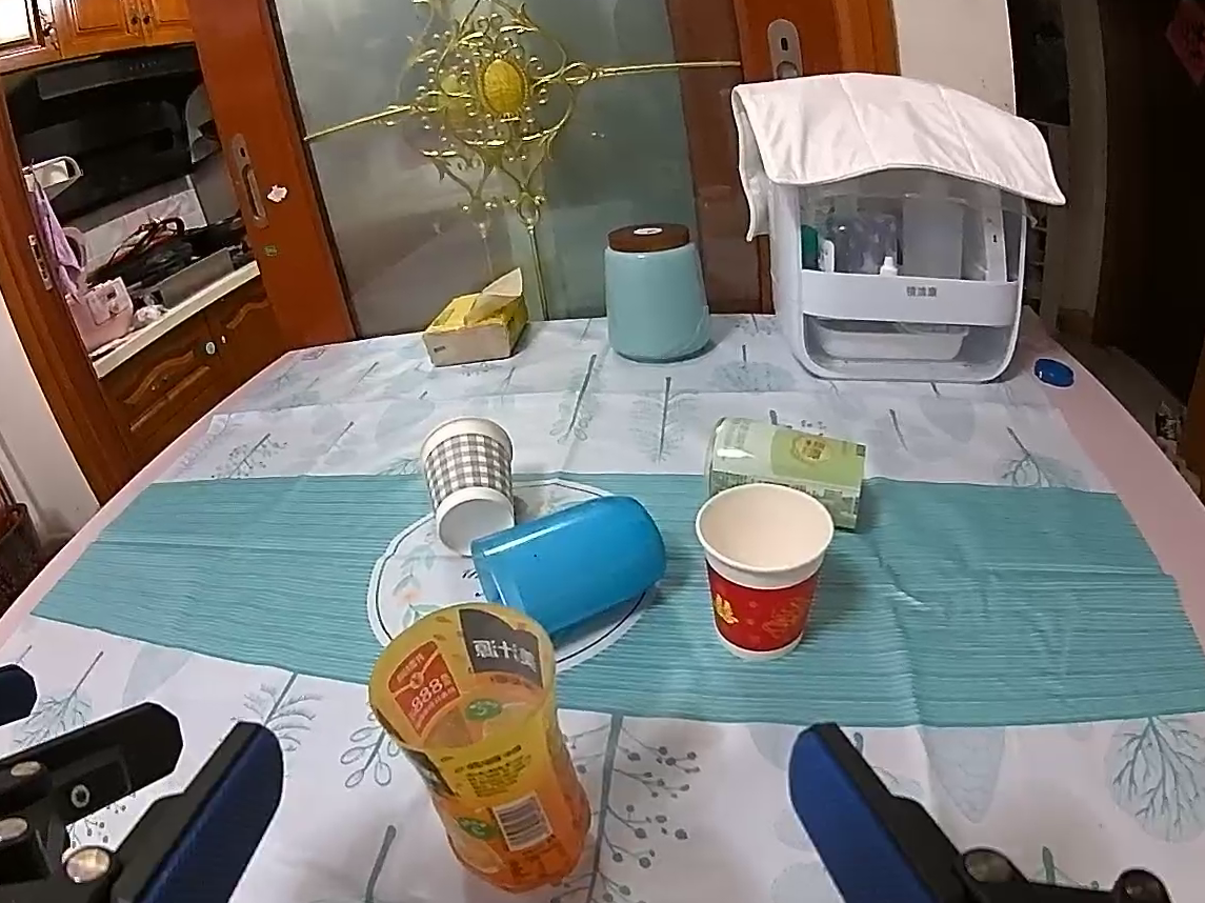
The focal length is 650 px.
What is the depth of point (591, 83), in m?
0.640
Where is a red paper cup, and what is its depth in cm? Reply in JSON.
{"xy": [763, 568], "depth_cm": 28.8}
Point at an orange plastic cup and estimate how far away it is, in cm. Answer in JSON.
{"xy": [491, 753], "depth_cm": 19.2}
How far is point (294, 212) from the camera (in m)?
0.806
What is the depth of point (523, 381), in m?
0.670
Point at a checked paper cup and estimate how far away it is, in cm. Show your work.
Position in the image: (469, 481)
Edges: (428, 494), (513, 474)
Size in the image = sqrt((513 - 428)**2 + (494 - 474)**2) = 87 px
Physical size ~ 6.0 cm
Depth = focal length * physical size / size in the image = 650 * 6.0 / 87 = 44.8 cm
